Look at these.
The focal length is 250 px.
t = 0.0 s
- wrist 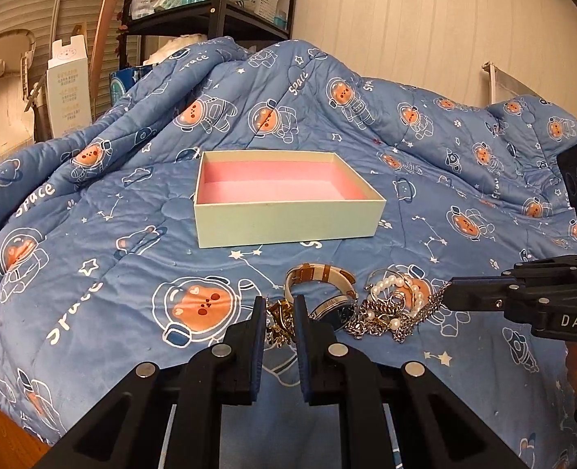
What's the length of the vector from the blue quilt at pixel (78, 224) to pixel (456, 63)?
166.7 centimetres
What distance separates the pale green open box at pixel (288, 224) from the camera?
24.5 centimetres
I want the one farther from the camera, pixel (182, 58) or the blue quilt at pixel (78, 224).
pixel (182, 58)
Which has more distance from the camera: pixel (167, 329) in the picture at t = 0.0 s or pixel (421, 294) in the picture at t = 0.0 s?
pixel (421, 294) in the picture at t = 0.0 s
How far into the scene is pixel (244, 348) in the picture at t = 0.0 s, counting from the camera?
8.4 centimetres
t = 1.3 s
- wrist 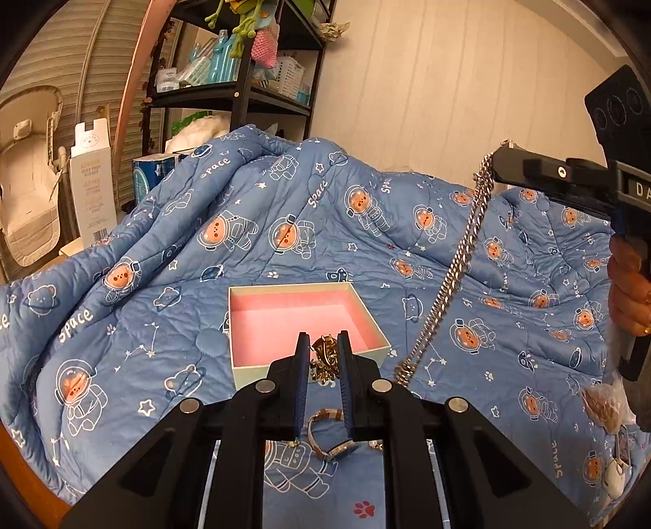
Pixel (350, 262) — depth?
55.4 centimetres
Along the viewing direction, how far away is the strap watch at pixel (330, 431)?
24.1 centimetres
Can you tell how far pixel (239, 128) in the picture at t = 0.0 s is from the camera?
43.8 centimetres
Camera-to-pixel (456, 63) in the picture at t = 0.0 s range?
90.6 centimetres
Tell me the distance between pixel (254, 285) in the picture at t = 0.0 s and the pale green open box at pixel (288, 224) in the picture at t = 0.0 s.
7.1 centimetres
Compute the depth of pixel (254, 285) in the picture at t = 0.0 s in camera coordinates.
20.5 centimetres
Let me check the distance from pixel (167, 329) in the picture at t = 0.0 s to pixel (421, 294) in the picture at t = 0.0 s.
22.9 centimetres
